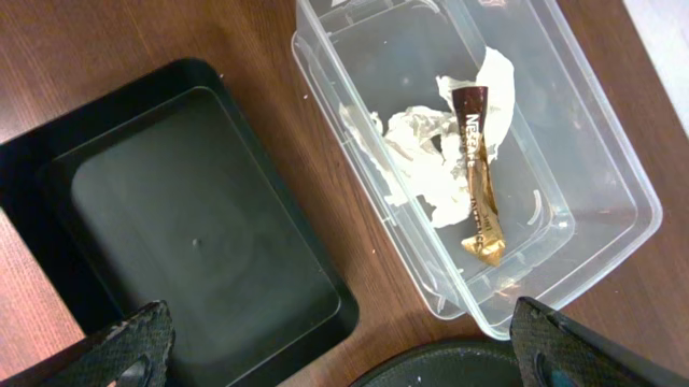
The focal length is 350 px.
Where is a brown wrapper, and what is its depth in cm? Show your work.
Pixel: (484, 245)
Edge pixels: (473, 87), (485, 261)
Apparent span = sqrt((485 - 473)^2 + (261 - 87)^2) = 174 px
True span: about 16.8 cm
Depth = focal length * true span / apparent span = 350 * 16.8 / 174 = 33.8 cm
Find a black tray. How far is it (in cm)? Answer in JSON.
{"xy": [146, 202], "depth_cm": 30.9}
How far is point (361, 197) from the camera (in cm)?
34.6
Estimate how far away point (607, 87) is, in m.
0.407
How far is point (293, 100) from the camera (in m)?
0.339
